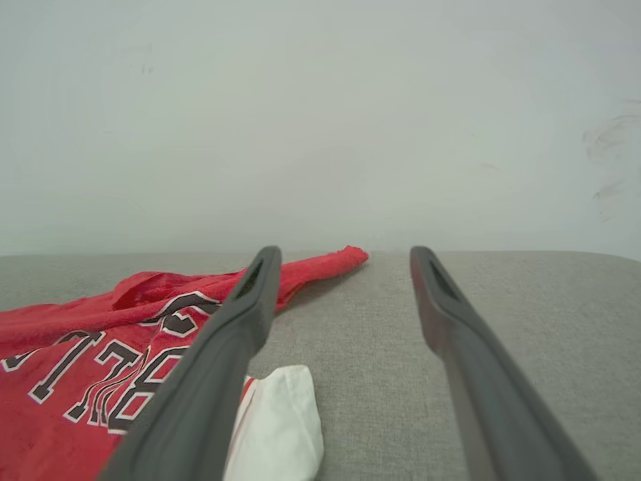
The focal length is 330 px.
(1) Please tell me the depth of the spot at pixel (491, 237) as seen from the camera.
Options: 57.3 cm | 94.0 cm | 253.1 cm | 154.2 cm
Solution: 57.3 cm
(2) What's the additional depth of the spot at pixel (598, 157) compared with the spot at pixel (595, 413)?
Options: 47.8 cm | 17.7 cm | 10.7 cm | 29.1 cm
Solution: 29.1 cm
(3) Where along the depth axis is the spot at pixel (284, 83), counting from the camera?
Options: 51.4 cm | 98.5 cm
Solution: 51.4 cm
